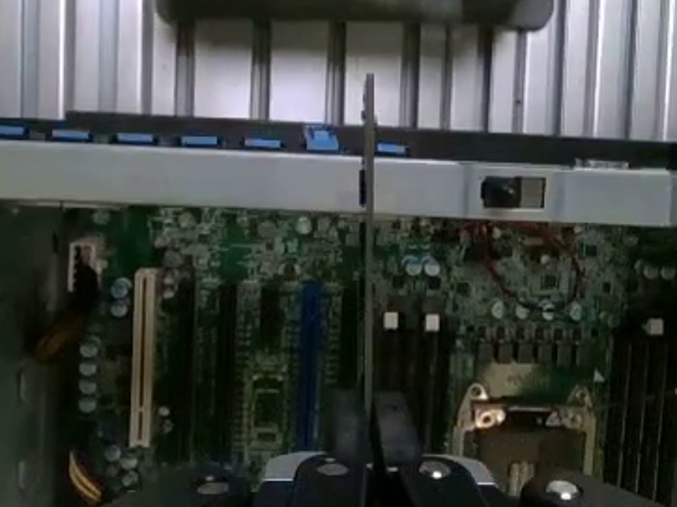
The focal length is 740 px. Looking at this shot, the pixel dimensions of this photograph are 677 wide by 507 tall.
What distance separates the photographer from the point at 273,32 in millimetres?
375

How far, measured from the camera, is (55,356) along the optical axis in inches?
11.90

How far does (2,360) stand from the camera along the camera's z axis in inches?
11.12

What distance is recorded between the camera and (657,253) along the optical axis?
1.280 ft

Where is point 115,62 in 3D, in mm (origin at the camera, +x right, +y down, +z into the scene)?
(-115, -98, 368)

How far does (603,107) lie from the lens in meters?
0.402

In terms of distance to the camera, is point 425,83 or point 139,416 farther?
point 425,83

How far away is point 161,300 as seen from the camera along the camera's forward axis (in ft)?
1.192

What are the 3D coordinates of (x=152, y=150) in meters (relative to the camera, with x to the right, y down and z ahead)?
(-0.054, -0.030, 0.209)

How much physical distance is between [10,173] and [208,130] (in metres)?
0.164

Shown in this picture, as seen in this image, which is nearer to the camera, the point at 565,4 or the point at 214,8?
the point at 214,8

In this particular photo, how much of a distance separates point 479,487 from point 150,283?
26.8 centimetres

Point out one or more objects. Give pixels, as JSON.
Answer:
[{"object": "ram", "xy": [369, 214]}]

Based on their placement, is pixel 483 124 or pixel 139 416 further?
pixel 483 124

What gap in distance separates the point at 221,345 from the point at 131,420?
0.184 ft

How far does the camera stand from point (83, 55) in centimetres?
36.6

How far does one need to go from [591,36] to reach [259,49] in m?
0.180

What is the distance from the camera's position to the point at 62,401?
14.41 inches
